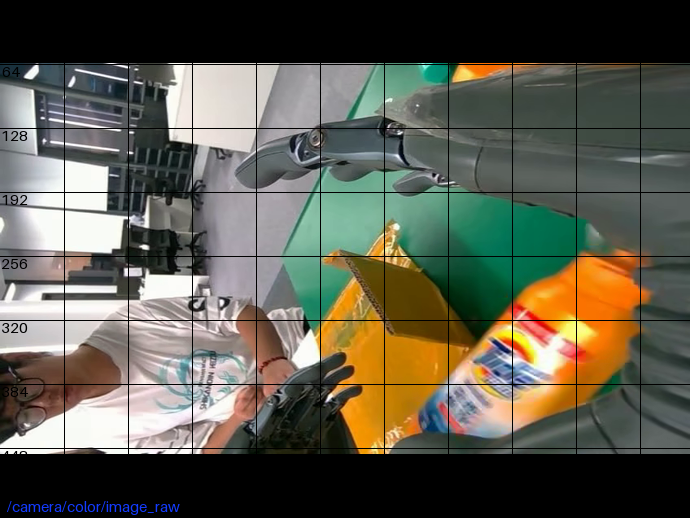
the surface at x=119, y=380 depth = 93.1cm
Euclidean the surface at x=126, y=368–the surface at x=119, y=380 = 3.4cm
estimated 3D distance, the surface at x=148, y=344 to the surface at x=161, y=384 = 11.7cm
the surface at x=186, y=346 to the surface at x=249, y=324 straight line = 21.1cm
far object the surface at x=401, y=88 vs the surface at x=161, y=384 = the surface at x=161, y=384
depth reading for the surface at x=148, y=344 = 98.7cm
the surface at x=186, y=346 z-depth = 103.2cm
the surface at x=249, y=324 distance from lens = 100.2cm
